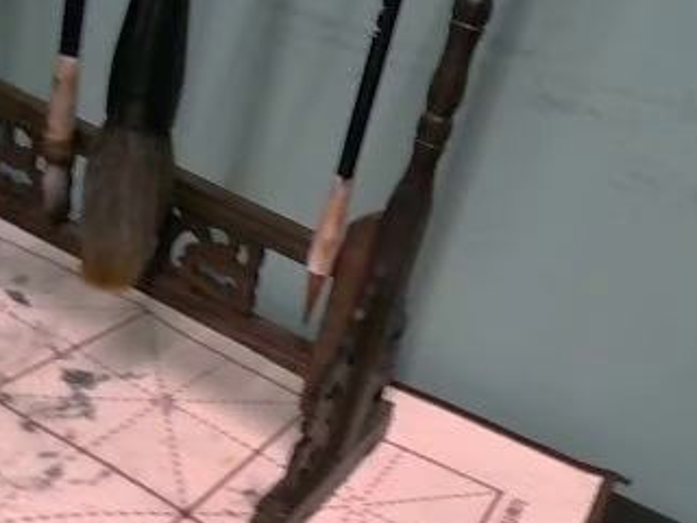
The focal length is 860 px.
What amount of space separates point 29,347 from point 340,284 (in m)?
0.160

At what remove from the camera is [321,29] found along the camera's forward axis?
0.430 m

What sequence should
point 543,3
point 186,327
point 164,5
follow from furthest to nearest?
point 186,327
point 543,3
point 164,5

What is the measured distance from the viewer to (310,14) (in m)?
0.430

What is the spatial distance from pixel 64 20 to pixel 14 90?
45 millimetres

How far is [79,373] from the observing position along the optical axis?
1.274ft

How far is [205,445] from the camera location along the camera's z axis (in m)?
0.365

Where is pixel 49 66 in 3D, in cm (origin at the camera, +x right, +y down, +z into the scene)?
(-16.3, -10.6, 50.8)

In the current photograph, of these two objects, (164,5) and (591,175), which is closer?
(164,5)

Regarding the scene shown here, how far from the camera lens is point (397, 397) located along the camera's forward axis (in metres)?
0.431

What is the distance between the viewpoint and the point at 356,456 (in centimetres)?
36.6

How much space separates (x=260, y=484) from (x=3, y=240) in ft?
0.711

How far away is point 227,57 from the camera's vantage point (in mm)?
458

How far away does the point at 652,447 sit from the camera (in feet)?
1.354

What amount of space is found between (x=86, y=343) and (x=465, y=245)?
18.4 centimetres

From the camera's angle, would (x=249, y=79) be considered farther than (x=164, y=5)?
Yes

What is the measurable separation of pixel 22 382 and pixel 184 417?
2.62 inches

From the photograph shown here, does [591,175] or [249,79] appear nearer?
[591,175]

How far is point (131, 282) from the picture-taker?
0.353 meters

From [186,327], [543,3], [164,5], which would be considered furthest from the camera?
[186,327]

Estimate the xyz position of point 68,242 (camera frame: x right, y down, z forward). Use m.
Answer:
(-0.115, -0.007, 0.378)

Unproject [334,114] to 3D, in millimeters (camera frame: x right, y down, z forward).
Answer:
(-6, -73, 439)

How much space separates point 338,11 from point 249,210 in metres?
0.137
